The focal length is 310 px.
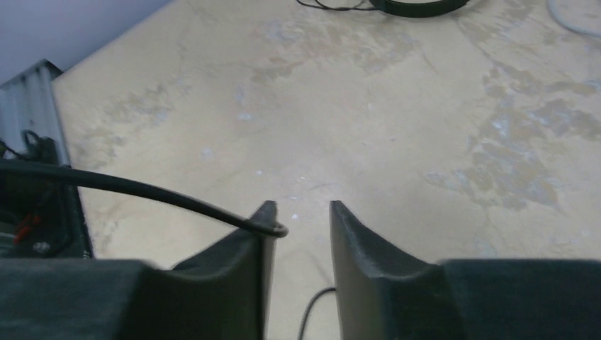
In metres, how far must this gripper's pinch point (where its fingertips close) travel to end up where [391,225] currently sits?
0.181

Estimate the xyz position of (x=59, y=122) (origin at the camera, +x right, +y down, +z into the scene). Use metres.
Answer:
(-0.403, -0.086, 0.495)

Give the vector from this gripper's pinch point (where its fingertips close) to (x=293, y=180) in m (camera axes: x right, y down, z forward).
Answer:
(-0.013, -0.009, 0.201)

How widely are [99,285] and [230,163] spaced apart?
1.167 ft

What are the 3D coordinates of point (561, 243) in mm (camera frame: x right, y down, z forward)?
(222, 59, 264)

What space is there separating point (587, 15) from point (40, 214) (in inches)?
28.05

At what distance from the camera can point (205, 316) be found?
0.051 m

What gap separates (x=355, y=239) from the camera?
0.093 m

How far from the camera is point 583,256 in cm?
25.6

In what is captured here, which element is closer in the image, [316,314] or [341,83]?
[316,314]

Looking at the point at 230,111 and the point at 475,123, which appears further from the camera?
the point at 230,111

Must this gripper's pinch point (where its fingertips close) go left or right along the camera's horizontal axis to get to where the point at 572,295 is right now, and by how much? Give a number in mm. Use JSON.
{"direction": "right", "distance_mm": 30}

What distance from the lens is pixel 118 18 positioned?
57.2cm

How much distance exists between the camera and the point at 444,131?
1.083 feet

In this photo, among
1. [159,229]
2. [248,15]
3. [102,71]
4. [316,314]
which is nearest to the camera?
[316,314]

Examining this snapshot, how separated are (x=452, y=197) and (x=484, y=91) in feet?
0.434

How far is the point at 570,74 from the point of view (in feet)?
1.055

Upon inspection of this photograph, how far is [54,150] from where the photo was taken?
46.0cm

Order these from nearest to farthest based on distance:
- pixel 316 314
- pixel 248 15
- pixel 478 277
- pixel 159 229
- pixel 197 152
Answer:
pixel 478 277
pixel 316 314
pixel 159 229
pixel 197 152
pixel 248 15

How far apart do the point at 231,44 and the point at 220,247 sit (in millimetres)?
448

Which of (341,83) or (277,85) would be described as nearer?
(341,83)

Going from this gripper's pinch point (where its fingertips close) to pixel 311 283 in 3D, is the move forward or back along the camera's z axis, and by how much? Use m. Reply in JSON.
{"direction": "forward", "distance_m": 0.151}

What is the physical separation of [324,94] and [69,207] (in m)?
0.371

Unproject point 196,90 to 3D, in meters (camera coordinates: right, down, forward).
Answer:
(-0.160, -0.124, 0.447)

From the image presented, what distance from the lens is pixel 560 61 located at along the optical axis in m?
0.329

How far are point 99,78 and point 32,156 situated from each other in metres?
0.160

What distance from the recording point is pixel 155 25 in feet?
1.764
